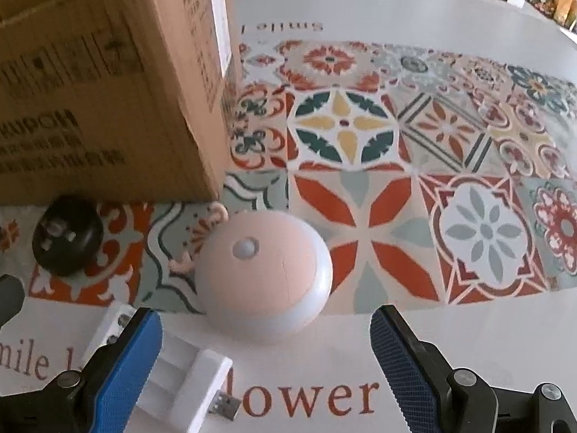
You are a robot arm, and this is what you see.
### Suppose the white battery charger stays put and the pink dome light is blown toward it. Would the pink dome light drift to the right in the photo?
no

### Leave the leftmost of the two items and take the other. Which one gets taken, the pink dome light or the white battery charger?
the pink dome light

